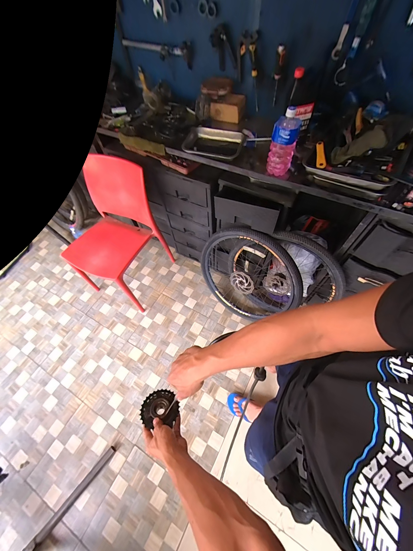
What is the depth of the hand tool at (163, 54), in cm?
104.4
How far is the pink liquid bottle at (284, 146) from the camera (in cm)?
76.5
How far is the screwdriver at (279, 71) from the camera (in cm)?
89.2
